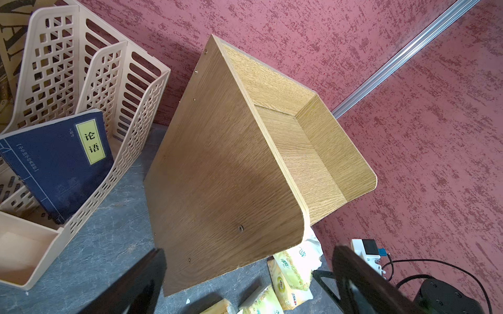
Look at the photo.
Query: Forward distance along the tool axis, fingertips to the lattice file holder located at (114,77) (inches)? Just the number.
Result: 12.3
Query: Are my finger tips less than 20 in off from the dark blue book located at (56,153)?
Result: yes
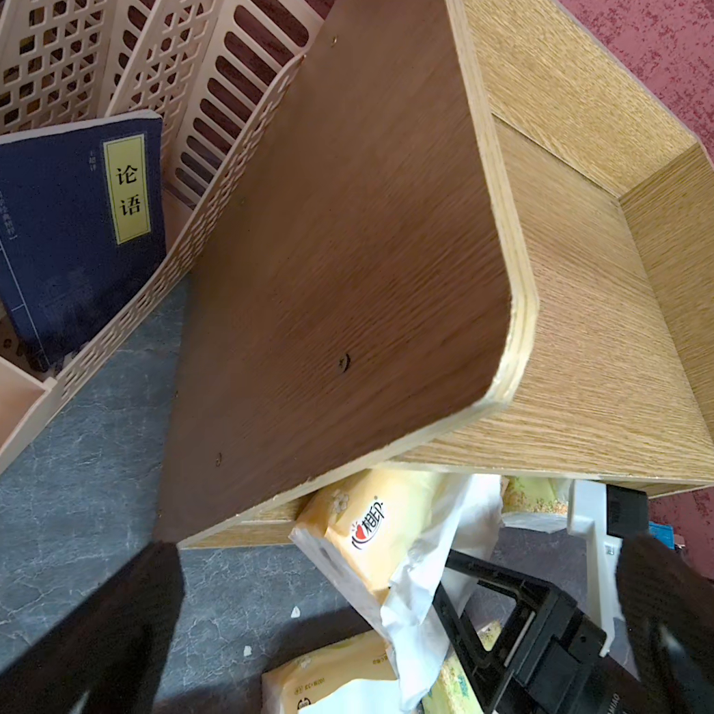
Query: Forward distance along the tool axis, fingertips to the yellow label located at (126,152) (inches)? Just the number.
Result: 11.6
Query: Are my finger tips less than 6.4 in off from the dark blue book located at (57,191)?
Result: no
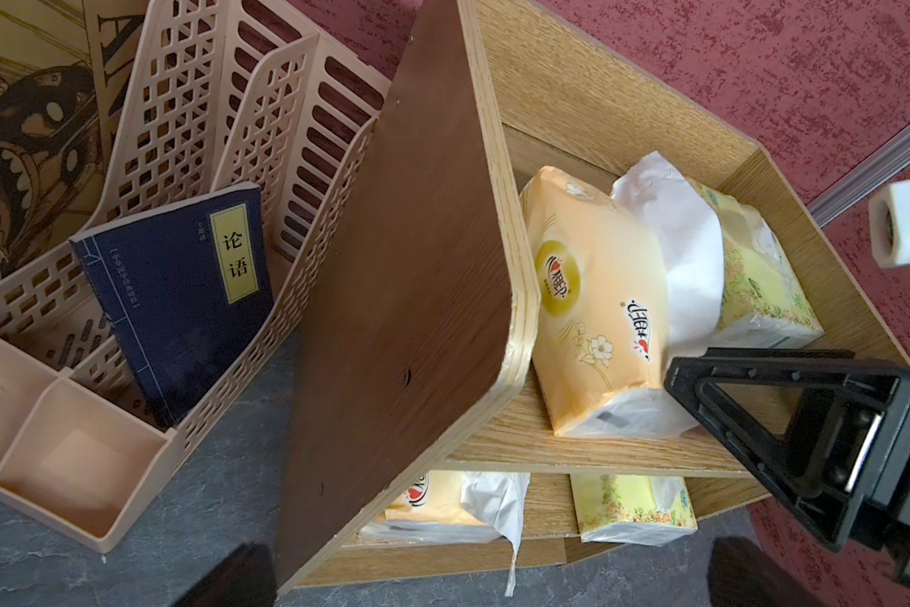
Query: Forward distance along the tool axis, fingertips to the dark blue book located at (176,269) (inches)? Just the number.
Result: 11.0
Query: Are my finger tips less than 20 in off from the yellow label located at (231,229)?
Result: yes
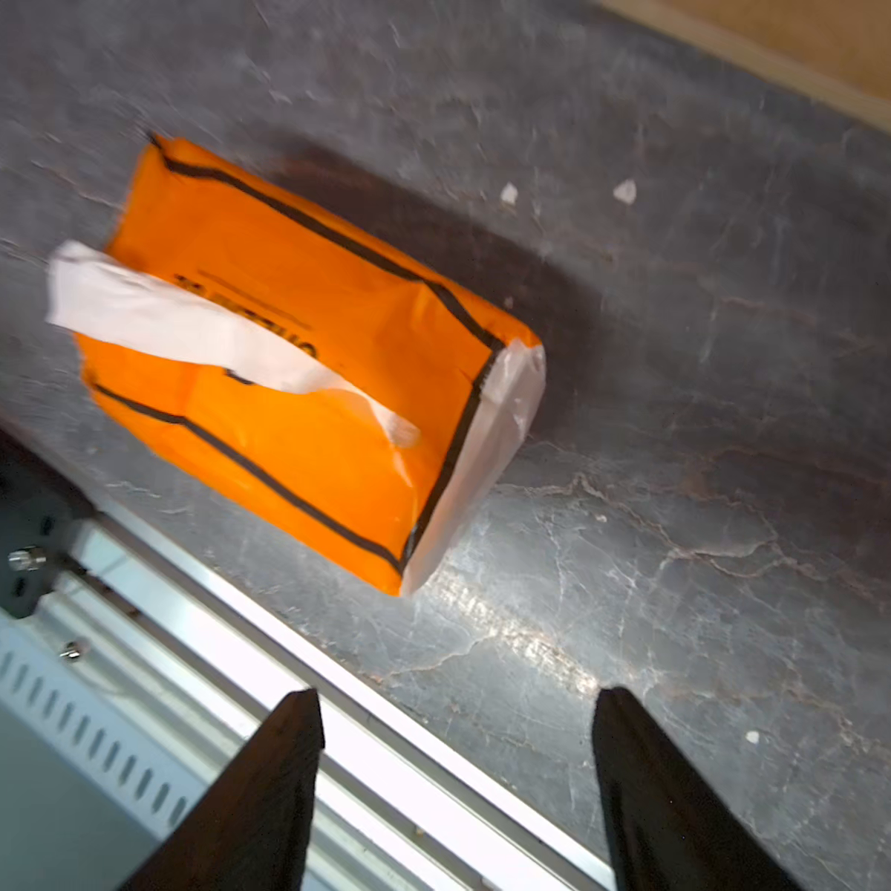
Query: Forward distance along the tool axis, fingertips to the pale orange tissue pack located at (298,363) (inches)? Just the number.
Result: 2.9
